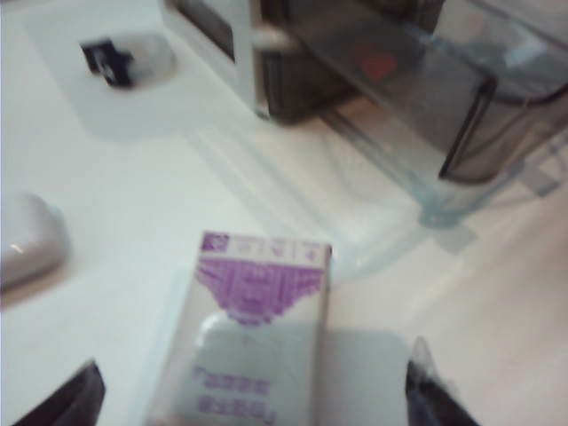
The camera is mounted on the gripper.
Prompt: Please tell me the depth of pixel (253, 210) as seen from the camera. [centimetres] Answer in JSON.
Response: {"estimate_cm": 20.8}

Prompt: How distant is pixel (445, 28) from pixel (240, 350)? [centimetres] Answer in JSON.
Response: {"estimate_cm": 22.0}

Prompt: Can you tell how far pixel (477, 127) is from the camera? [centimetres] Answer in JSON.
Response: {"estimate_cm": 13.5}

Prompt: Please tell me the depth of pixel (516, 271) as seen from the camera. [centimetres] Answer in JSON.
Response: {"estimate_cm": 19.0}

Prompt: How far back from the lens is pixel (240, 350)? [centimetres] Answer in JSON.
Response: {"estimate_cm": 13.4}

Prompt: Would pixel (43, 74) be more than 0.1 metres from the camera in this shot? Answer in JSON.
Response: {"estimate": true}

